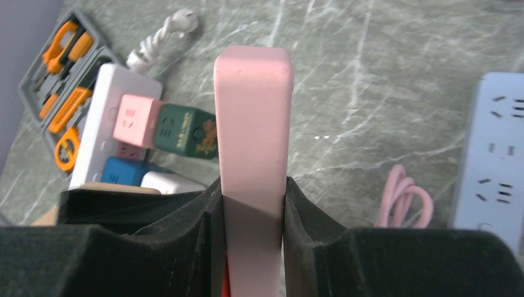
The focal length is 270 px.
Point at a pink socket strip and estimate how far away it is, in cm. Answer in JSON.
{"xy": [253, 69], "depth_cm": 9.0}
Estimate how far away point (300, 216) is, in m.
0.09
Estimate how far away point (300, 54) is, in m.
0.32
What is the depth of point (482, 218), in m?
0.22
